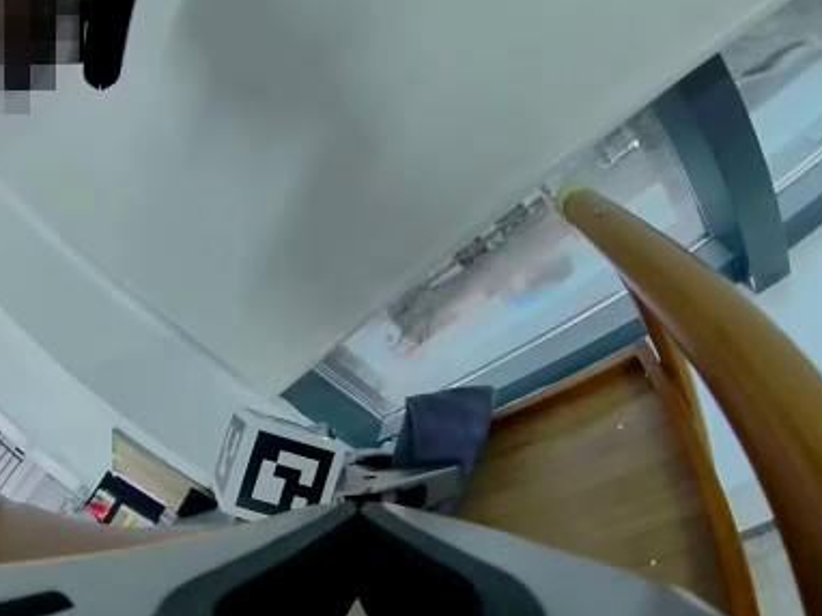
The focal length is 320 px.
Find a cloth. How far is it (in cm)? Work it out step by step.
Location: (444, 429)
Edge pixels: (400, 434), (479, 453)
Size in the image = sqrt((479 - 400)^2 + (453 - 434)^2) = 81 px
Real size: about 7.5 cm
Distance from the camera = focal length * real size / size in the image = 320 * 7.5 / 81 = 29.6 cm
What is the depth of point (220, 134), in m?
0.364
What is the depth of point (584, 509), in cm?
18.2
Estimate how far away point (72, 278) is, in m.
0.567
